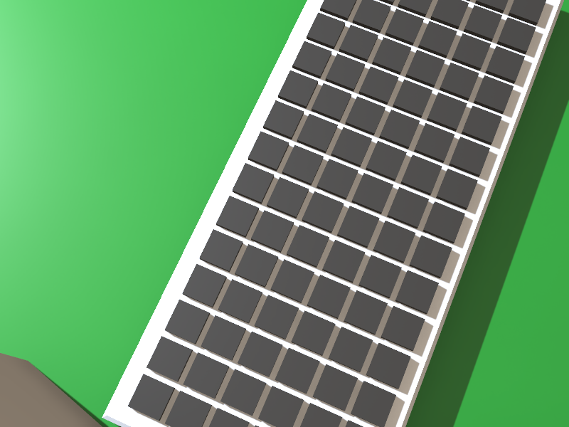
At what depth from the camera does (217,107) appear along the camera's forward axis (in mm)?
392

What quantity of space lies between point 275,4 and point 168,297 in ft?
0.59

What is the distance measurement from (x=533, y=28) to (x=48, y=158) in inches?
10.59

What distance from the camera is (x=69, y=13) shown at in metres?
0.41

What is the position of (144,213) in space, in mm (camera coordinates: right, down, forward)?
(-73, 0, 374)

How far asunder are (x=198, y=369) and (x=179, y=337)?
0.02m

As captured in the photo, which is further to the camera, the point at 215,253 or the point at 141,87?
the point at 141,87

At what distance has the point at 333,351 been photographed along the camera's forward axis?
33.6 centimetres

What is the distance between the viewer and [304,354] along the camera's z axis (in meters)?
0.34

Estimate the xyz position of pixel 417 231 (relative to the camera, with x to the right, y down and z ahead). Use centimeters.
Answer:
(6.6, 0.9, 35.6)

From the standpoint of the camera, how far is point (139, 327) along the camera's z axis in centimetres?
35.7

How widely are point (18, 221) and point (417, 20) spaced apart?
0.24 m

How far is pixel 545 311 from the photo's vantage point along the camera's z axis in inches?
14.10

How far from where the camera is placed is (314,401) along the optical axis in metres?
0.33

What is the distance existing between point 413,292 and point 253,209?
88 millimetres

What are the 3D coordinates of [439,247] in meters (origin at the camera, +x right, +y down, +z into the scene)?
(0.076, 0.016, 0.351)

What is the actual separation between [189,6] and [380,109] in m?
0.13

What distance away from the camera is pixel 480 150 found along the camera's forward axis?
365 mm

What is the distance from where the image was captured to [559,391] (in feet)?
1.14

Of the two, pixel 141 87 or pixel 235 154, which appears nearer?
pixel 235 154
